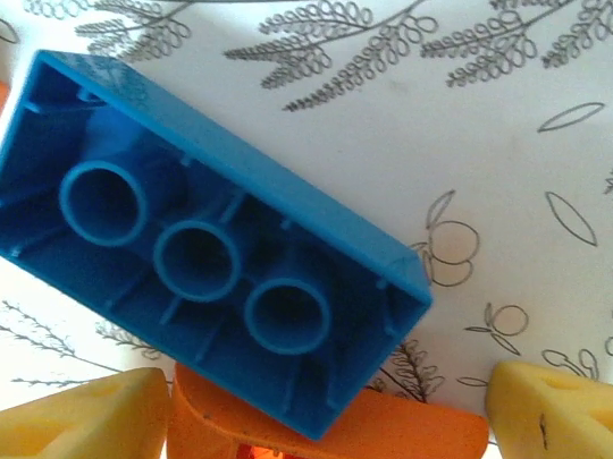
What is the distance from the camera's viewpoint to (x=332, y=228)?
0.208 feet

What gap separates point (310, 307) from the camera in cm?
7.6

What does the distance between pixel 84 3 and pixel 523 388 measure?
10.4 cm

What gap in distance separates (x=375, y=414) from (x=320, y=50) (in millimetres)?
70

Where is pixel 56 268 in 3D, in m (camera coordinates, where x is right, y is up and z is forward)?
(-0.039, -0.006, 0.071)

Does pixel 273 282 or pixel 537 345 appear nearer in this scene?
pixel 273 282

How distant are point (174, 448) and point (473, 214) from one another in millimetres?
75

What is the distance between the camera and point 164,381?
9.2cm

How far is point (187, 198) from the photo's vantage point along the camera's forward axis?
7.9 centimetres

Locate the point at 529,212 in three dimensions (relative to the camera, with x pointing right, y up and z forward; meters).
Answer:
(0.041, 0.003, 0.079)

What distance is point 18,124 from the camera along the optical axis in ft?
0.20

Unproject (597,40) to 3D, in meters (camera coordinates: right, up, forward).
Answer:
(0.048, 0.031, 0.069)

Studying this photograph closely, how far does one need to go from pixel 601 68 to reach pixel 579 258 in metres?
0.03

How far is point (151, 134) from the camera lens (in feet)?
0.26

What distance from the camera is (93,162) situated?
2.53 inches

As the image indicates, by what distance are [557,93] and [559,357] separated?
0.05 meters

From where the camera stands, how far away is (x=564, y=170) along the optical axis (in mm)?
76

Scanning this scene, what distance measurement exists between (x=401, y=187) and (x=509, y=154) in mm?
20

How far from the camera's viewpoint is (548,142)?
7.5 centimetres
